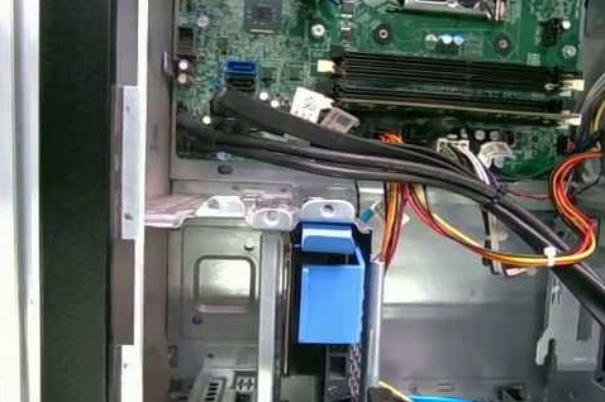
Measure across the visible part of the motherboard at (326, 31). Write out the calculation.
Real span ≈ 24.5 cm
Edges: (176, 28), (580, 38)
Apparent span = sqrt((580 - 176)^2 + (38 - 28)^2) = 404 px
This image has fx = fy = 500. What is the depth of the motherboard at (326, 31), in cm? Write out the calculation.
Depth = focal length * real span / apparent span = 500 * 24.5 / 404 = 30.3 cm
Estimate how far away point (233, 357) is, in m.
0.319
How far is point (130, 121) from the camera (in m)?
0.144
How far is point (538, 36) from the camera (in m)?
0.309
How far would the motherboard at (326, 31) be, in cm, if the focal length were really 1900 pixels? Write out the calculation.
Depth = focal length * real span / apparent span = 1900 * 24.5 / 404 = 115.2 cm
